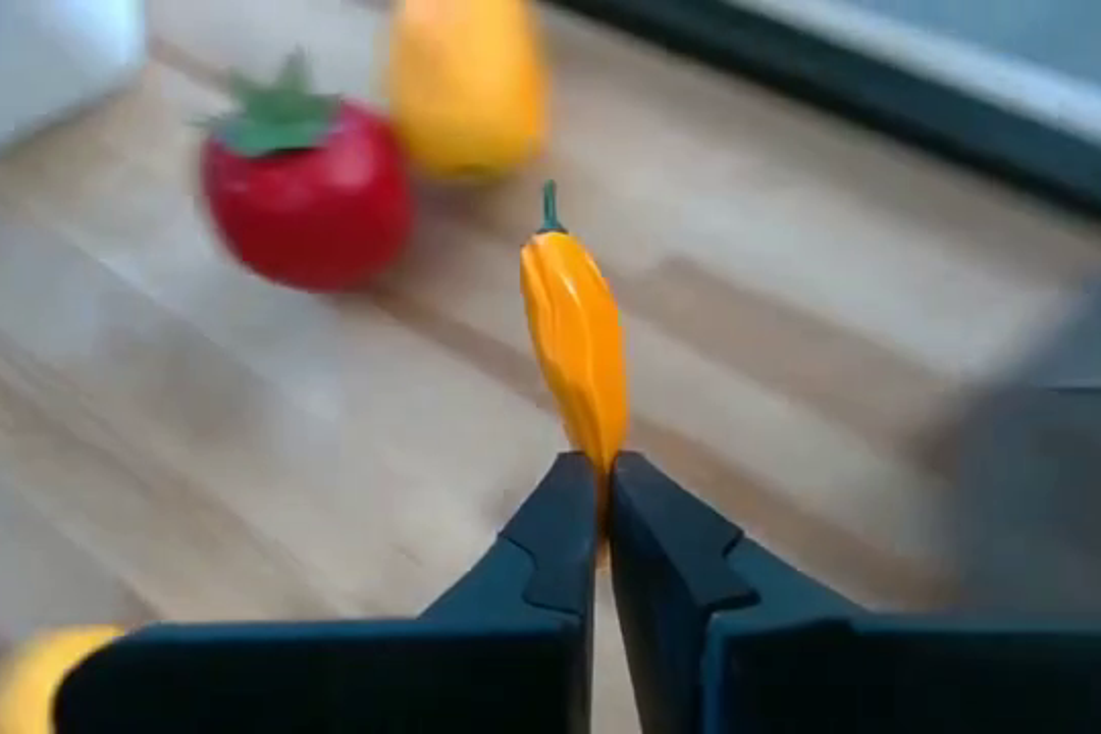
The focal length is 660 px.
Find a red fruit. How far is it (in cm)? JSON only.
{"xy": [302, 170], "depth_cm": 19.6}
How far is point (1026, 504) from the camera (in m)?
0.194
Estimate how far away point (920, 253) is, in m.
0.217
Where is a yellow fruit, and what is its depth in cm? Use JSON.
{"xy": [465, 72], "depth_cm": 20.4}
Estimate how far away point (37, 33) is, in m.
0.257
